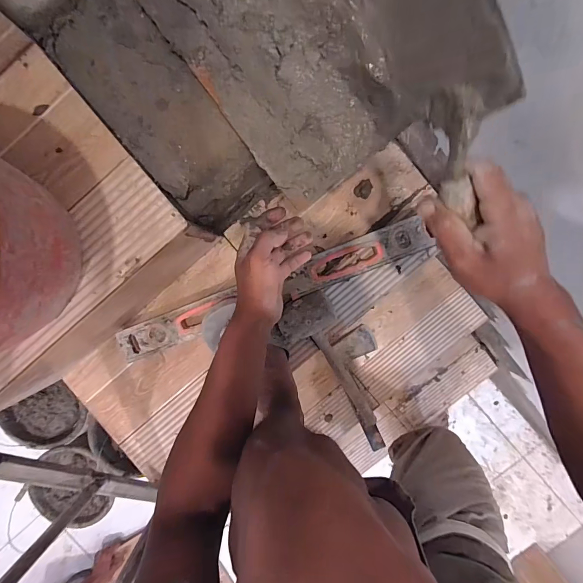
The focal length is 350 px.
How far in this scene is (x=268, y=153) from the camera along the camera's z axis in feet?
1.349

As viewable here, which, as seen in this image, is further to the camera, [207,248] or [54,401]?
[54,401]

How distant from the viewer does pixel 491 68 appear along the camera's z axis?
9.52 inches

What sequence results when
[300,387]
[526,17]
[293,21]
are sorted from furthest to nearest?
[300,387], [293,21], [526,17]

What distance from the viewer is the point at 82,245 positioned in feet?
1.283

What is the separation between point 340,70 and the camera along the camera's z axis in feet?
1.247

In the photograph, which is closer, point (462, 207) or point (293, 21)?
point (462, 207)

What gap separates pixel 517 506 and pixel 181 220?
164.7 cm

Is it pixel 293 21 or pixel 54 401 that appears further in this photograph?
pixel 54 401

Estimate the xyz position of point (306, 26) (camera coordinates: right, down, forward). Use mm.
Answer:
(15, -281, 369)

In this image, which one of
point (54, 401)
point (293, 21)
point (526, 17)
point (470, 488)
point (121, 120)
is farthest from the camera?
point (54, 401)

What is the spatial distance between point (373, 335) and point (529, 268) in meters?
0.569

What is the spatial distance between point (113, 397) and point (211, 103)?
1.726 ft

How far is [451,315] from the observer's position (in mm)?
831

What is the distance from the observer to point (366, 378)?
0.853 m

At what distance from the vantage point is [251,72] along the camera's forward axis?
0.383 metres

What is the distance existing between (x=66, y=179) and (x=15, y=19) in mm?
172

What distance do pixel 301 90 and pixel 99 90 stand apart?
9.44 inches

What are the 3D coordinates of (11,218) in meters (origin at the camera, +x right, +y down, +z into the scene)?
(-0.221, -0.057, 0.265)

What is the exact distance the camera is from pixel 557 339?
0.965 feet

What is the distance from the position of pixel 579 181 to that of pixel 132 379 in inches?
26.98

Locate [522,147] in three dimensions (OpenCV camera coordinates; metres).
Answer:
(0.240, -0.151, 0.374)

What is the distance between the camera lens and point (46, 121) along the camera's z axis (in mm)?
379
